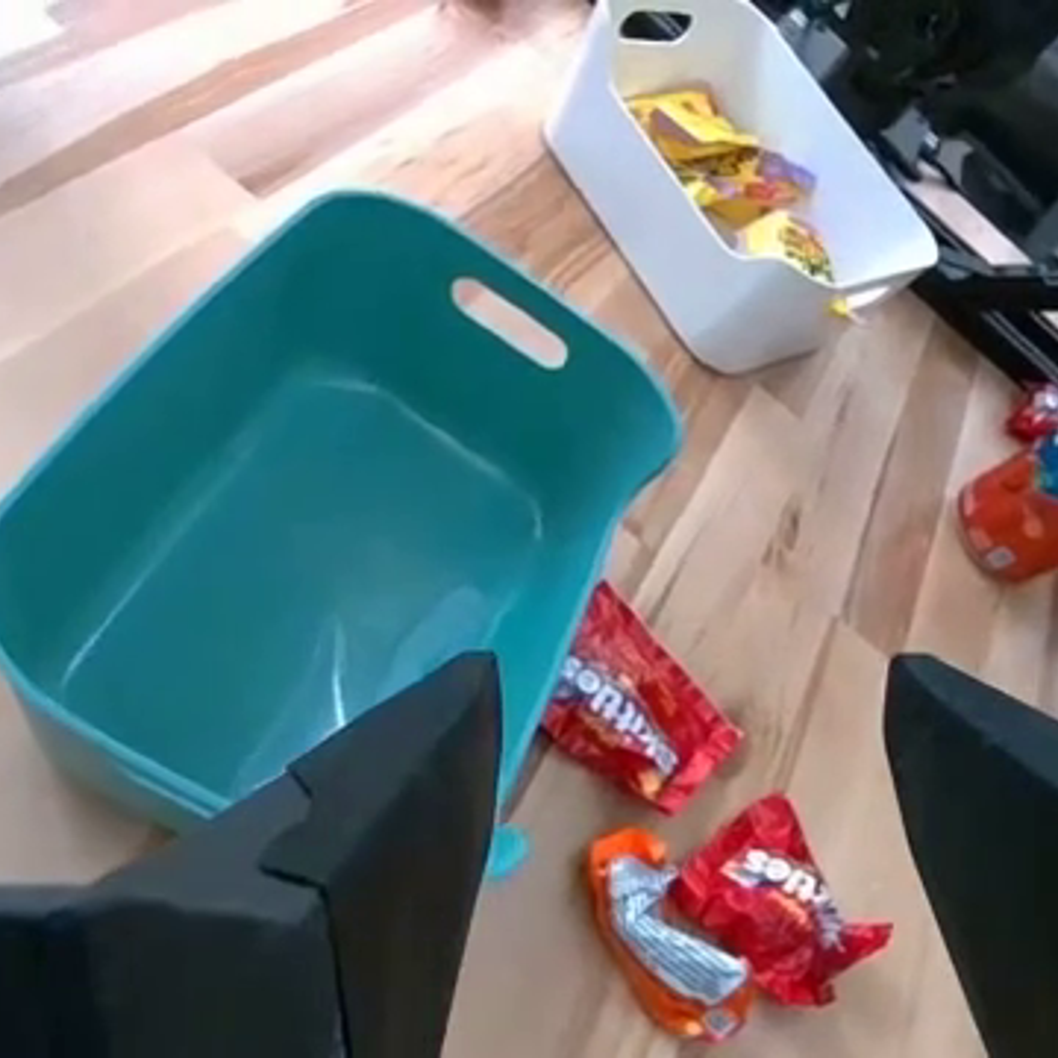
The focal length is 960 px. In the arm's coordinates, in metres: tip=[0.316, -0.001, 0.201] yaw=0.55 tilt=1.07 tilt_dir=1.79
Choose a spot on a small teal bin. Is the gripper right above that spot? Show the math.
Small teal bin: at (312, 515)
Spot straight below the gripper: (267, 1001)
Gap right in the image ≈ -0.019 m, ignoring height (the point only appears right of the landing spot because of the viewpoint)
Gap up in the image ≈ 0.152 m
Image right, in the arm's axes = (cos(yaw), sin(yaw)) = (cos(0.55), sin(0.55)) = (0.853, 0.523)
Image up, in the arm's axes = (-sin(yaw), cos(yaw)) = (-0.523, 0.853)
Move = gap right × image right + gap up × image up = -0.019 × (0.853, 0.523) + 0.152 × (-0.523, 0.853) = (-0.096, 0.120) m
Target = tip + move = (0.316, -0.001) + (-0.096, 0.120) = (0.220, 0.119) m
Distance to move = √((-0.096)² + 0.120²) = 0.154 m
Lined up (within 0.02 m)? 0.154 ≥ 0.02, so no
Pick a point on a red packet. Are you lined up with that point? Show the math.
Red packet: at (633, 721)
Spot straight below the gripper: (267, 1001)
Gap right in the image ≈ 0.105 m
Gap up in the image ≈ 0.101 m
Image right, in the arm's axes = (cos(yaw), sin(yaw)) = (cos(0.55), sin(0.55)) = (0.853, 0.523)
Image up, in the arm's axes = (-sin(yaw), cos(yaw)) = (-0.523, 0.853)
Move = gap right × image right + gap up × image up = 0.105 × (0.853, 0.523) + 0.101 × (-0.523, 0.853) = (0.037, 0.141) m
Target = tip + move = (0.316, -0.001) + (0.037, 0.141) = (0.353, 0.140) m
Distance to move = √(0.037² + 0.141²) = 0.146 m
Lined up (within 0.02 m)? 0.146 ≥ 0.02, so no
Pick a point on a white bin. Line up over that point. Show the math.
White bin: at (745, 307)
Spot straight below the gripper: (267, 1001)
Gap right in the image ≈ 0.146 m
Gap up in the image ≈ 0.308 m
Image right, in the arm's axes = (cos(yaw), sin(yaw)) = (cos(0.55), sin(0.55)) = (0.853, 0.523)
Image up, in the arm's axes = (-sin(yaw), cos(yaw)) = (-0.523, 0.853)
Move = gap right × image right + gap up × image up = 0.146 × (0.853, 0.523) + 0.308 × (-0.523, 0.853) = (-0.037, 0.339) m
Target = tip + move = (0.316, -0.001) + (-0.037, 0.339) = (0.279, 0.338) m
Distance to move = √((-0.037)² + 0.339²) = 0.341 m
Lined up before moving (within 0.02 m)? 0.341 ≥ 0.02, so no
